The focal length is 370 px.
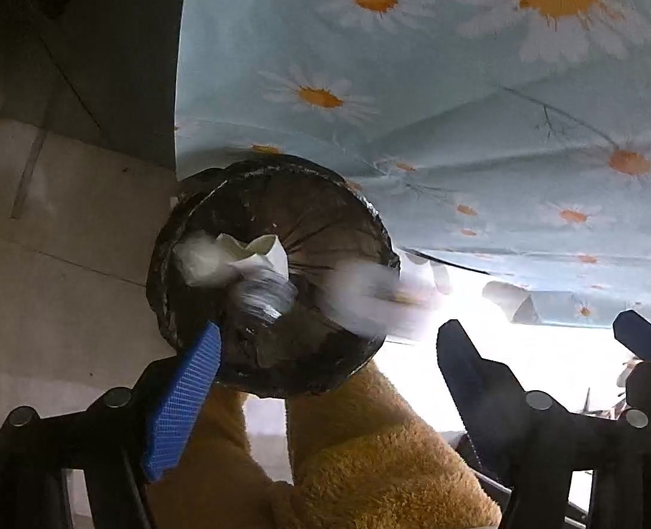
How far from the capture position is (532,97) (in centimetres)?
10.9

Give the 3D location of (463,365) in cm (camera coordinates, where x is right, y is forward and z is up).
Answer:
(3.8, 9.4, -2.8)

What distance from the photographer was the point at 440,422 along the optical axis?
1244 millimetres

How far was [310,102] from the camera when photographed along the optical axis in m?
0.182

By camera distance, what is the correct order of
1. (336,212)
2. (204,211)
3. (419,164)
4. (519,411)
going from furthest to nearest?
(336,212) → (204,211) → (419,164) → (519,411)

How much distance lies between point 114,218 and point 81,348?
0.322 meters

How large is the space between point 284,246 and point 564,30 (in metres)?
0.408

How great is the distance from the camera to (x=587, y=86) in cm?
8.7

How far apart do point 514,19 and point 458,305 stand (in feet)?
3.862

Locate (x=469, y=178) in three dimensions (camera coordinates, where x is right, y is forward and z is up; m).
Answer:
(0.094, 0.224, 0.055)

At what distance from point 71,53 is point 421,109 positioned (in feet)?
0.879

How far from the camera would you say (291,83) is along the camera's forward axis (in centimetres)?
16.2

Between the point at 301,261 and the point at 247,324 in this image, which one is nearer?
the point at 247,324

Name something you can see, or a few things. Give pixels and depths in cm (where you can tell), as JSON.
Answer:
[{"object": "black liner", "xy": [270, 192], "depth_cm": 38.4}, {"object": "light blue daisy cloth", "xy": [449, 61], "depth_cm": 10.8}, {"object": "blurred white scrap", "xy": [368, 299]}]

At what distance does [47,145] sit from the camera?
631 millimetres

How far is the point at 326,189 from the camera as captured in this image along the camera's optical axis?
0.374 meters

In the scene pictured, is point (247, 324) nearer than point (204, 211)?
No

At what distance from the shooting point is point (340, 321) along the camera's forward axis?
42.4 centimetres
